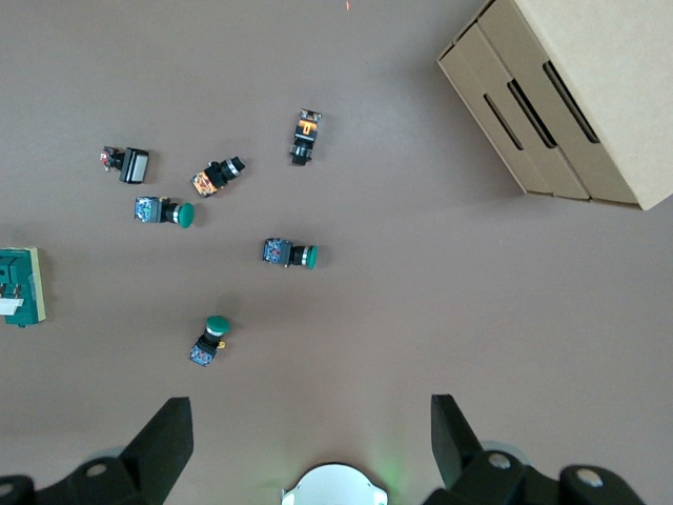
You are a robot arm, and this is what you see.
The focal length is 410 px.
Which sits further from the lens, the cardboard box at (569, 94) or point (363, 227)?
Looks like point (363, 227).

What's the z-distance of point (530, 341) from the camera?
67.5 cm from the camera.

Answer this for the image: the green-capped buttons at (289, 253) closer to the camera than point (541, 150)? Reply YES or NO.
NO

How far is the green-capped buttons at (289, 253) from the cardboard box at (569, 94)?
Somewhere around 40.4 cm.

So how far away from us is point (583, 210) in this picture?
About 62.9 cm from the camera.

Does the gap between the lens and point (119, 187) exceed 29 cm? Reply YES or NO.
YES

